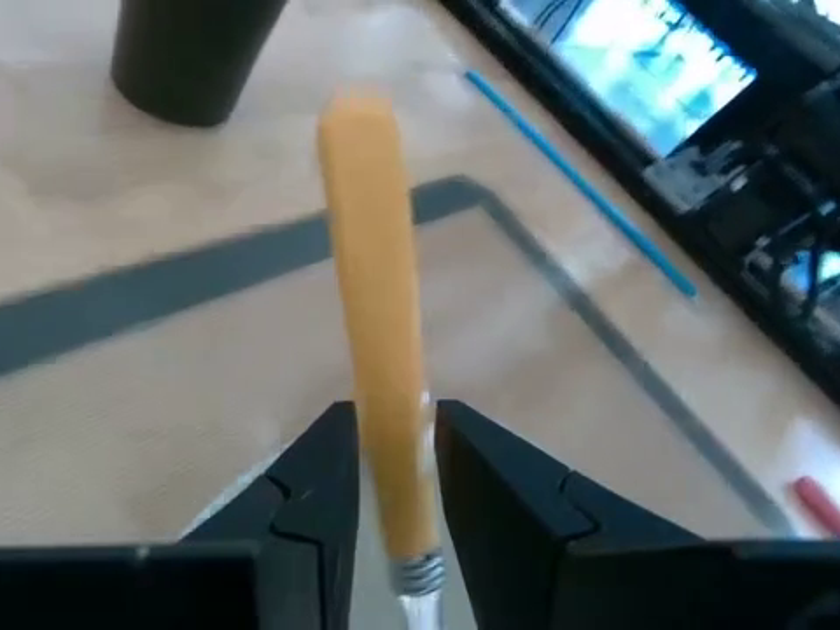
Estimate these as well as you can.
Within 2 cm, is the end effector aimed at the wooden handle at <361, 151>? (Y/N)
N
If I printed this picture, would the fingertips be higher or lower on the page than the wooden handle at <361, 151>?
lower
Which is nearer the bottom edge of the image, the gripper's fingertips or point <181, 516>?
point <181, 516>
